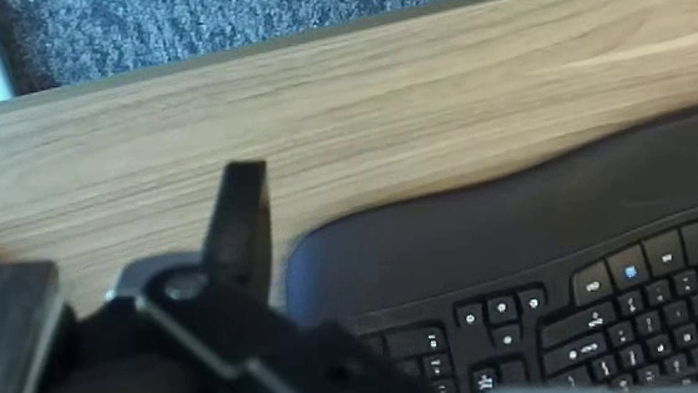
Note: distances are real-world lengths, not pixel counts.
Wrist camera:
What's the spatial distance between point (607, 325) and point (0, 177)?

Approx. 15.0 inches.

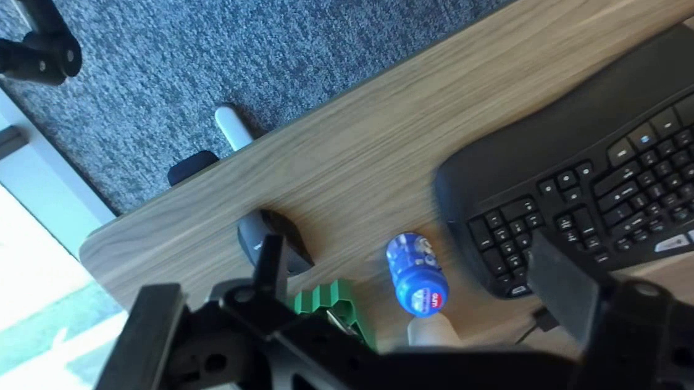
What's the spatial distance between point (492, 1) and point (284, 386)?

Approx. 48.1 inches.

